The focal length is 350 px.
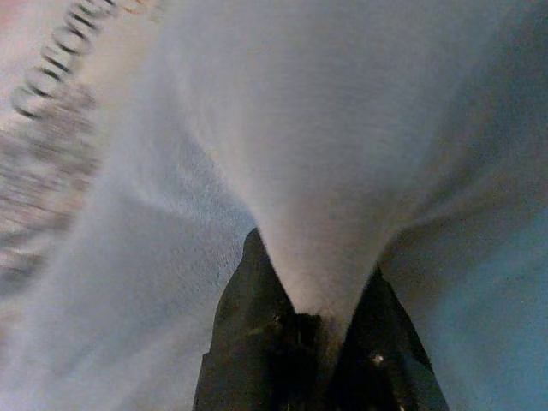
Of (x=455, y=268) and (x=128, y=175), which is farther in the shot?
(x=128, y=175)

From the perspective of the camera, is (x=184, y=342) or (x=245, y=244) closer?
(x=245, y=244)

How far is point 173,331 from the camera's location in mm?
97

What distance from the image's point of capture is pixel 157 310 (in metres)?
0.10

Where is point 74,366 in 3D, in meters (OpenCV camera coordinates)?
(-0.059, 0.048, 0.103)

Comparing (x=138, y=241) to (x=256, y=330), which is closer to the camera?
(x=256, y=330)

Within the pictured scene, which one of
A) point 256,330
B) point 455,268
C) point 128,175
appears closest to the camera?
point 256,330

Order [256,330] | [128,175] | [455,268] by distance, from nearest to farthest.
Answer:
[256,330] → [455,268] → [128,175]

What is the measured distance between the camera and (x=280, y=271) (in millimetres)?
61

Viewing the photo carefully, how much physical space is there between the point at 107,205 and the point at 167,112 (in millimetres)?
36

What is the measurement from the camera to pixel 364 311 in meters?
0.06

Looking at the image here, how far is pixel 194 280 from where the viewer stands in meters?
0.10

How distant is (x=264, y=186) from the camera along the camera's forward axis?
0.06m

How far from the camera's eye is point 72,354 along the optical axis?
0.338ft

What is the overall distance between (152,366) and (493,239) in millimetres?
95

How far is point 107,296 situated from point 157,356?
0.02m

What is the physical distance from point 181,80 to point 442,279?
0.09 metres

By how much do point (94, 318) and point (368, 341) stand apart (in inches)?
3.19

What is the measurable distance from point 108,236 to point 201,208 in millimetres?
33

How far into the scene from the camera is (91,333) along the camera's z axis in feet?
0.34

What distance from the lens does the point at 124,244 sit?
0.10m

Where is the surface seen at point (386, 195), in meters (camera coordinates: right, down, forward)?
(0.019, -0.001, 0.058)

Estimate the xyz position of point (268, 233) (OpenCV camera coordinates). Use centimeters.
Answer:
(-0.1, 0.5, 6.2)
